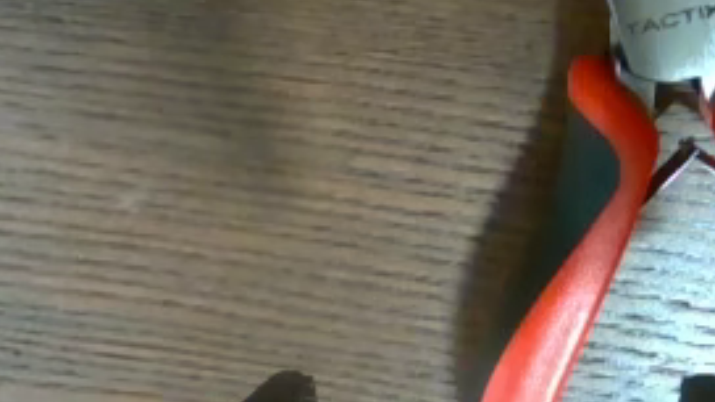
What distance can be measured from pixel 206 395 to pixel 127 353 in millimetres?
13

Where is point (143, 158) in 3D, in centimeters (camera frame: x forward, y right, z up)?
(11.9, -2.8, 0.6)

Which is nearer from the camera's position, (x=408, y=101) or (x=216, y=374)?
(x=408, y=101)

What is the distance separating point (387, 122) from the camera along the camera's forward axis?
0.358 ft

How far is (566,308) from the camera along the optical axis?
10.1 cm

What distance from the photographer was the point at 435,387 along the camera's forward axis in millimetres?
129

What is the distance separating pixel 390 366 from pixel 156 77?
53mm

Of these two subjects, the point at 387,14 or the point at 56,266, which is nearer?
the point at 387,14

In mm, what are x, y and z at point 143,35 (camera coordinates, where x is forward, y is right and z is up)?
(110, -26, 21)

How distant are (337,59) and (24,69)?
0.134ft

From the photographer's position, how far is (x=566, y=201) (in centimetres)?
9.9

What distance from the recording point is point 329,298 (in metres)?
0.12

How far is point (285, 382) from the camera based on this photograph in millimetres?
92

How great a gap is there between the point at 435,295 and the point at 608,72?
4.3 centimetres

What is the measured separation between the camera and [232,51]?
108mm

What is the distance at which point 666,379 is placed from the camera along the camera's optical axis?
120 millimetres

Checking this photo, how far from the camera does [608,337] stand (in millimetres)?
118

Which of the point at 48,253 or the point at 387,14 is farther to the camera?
the point at 48,253

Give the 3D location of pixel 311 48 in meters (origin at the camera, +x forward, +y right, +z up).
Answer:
(0.106, -0.005, 0.019)

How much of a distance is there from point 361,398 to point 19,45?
6.8 centimetres

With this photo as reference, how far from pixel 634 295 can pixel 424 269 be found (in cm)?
2.9
